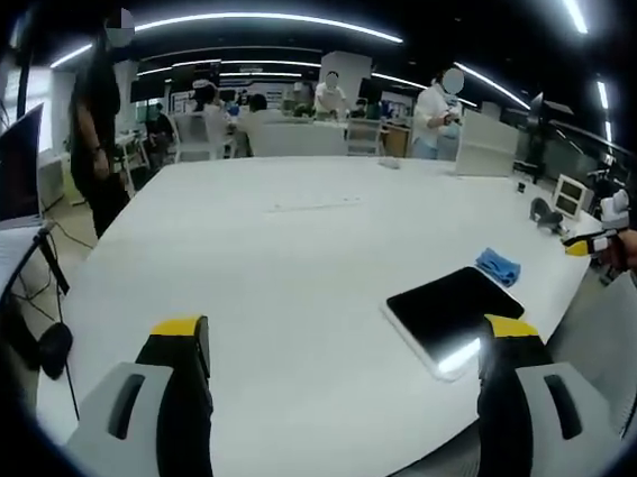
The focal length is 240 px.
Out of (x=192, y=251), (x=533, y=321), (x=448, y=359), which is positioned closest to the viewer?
(x=448, y=359)

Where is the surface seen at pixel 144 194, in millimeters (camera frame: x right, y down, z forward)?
(-715, -160, 766)

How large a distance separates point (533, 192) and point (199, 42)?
6402 millimetres

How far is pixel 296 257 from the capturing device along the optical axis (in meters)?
0.463

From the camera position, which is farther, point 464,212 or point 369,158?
point 369,158

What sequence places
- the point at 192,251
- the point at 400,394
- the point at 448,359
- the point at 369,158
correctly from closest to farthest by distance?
the point at 400,394
the point at 448,359
the point at 192,251
the point at 369,158

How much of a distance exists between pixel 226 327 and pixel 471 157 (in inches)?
55.10

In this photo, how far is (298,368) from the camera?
0.260 m

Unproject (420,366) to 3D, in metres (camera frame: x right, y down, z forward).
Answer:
(0.126, 0.168, 0.254)

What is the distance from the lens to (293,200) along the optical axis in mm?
718

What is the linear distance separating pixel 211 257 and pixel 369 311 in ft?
1.042

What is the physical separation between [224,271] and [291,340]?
19.6 centimetres

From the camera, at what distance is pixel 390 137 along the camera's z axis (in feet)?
14.456

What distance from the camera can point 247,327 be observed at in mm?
313

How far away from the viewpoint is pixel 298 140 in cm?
124.2

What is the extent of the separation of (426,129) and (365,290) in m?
1.648

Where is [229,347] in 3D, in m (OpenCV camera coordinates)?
(-0.121, 0.146, 0.279)

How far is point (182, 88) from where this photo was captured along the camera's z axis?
2.087m

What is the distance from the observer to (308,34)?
12.581ft

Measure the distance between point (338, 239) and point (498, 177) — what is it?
1463mm

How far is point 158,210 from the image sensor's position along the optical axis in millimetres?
640

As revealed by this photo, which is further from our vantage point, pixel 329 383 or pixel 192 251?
pixel 192 251
